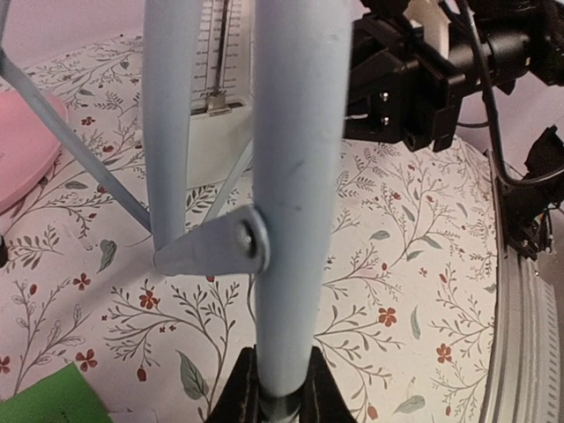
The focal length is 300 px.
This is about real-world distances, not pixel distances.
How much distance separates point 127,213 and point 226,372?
0.459 feet

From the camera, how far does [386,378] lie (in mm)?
181

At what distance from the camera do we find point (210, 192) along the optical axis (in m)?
0.254

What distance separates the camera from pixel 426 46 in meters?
0.149

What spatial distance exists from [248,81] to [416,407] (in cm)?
28.4

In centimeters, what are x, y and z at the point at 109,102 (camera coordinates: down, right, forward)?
(-12.5, -20.2, 30.5)

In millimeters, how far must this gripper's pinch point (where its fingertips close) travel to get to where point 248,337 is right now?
95

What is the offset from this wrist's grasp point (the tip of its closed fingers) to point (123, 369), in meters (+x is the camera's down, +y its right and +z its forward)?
(0.044, -0.092, 0.050)

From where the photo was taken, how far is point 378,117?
0.613 ft

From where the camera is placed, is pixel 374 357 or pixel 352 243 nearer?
pixel 374 357

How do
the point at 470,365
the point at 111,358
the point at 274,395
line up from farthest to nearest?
the point at 470,365
the point at 111,358
the point at 274,395

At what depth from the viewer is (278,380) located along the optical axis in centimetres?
6.7

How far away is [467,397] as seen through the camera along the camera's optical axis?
177mm

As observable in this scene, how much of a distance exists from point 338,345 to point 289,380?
0.140 m

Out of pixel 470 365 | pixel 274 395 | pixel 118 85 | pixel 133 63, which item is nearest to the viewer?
pixel 274 395

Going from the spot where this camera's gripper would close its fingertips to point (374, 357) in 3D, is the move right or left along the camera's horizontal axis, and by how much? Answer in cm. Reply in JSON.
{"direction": "right", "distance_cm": 6.8}

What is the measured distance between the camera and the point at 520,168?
21.05 inches

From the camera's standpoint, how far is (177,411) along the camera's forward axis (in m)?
0.137

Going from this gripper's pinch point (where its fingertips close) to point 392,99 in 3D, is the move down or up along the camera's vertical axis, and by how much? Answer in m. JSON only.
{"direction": "up", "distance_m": 0.118}

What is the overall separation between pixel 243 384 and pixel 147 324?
0.416 ft

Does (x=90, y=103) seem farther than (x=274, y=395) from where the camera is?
Yes

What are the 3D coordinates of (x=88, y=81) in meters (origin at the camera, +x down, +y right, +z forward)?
(-0.170, -0.257, 0.325)

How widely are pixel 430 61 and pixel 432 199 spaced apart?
0.231m

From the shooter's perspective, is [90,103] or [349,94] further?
[90,103]

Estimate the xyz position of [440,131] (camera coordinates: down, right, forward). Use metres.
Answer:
(-0.047, 0.099, 0.164)

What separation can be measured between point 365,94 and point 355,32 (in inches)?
2.02

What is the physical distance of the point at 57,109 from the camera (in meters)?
0.242
